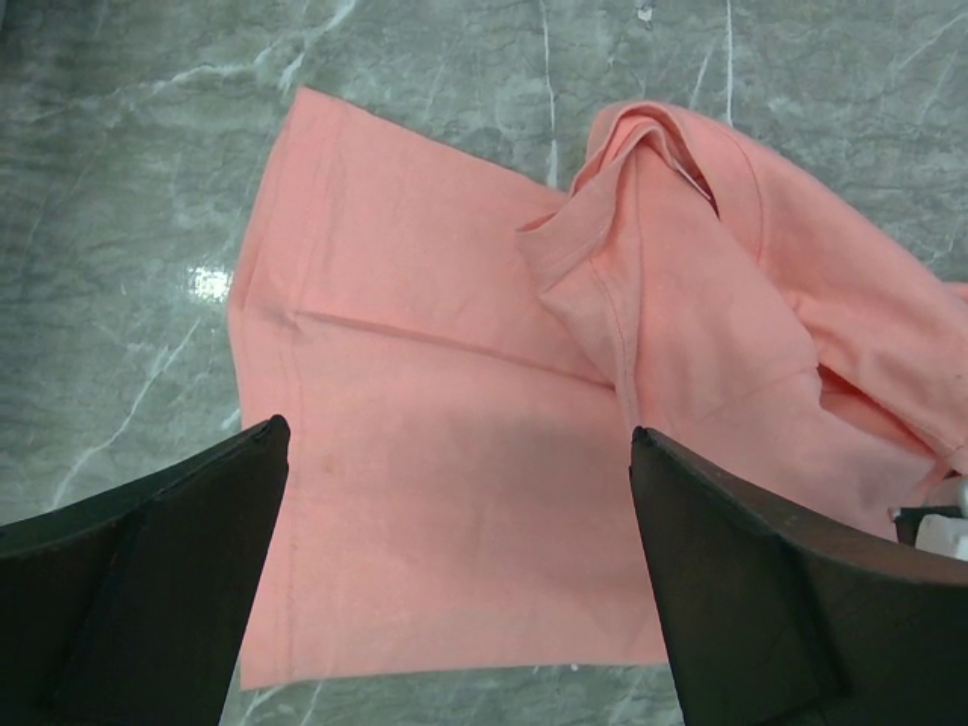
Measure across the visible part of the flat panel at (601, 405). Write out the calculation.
Actual size ≈ 28.9 cm
Edge pixels: (592, 128), (610, 663)
Size in pixels = √((610 - 592)² + (663 - 128)²) = 535 px
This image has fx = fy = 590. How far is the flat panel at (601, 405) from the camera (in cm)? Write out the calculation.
Distance from the camera = focal length · actual size / size in pixels = 590 · 28.9 / 535 = 31.9 cm
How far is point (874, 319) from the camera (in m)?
0.280
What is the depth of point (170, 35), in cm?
29.4
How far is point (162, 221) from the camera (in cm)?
29.8
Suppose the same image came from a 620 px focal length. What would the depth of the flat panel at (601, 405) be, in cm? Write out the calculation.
Distance from the camera = focal length · actual size / size in pixels = 620 · 28.9 / 535 = 33.5 cm
